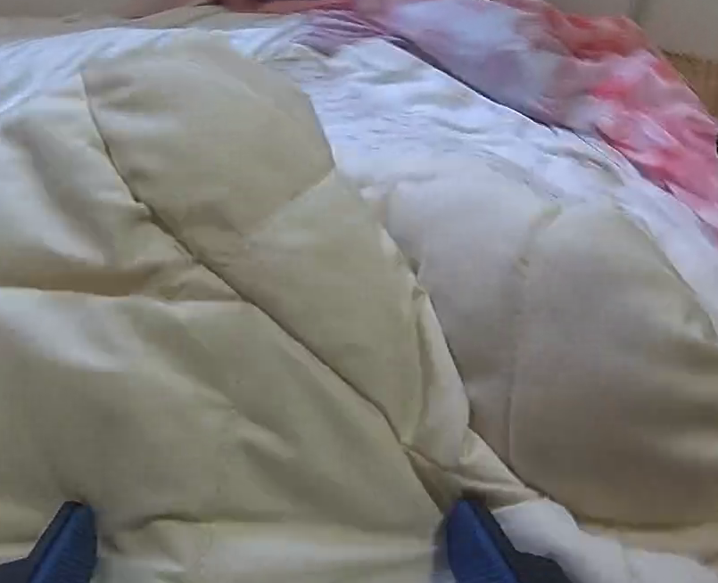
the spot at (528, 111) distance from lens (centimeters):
79
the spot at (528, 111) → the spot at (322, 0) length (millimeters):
519
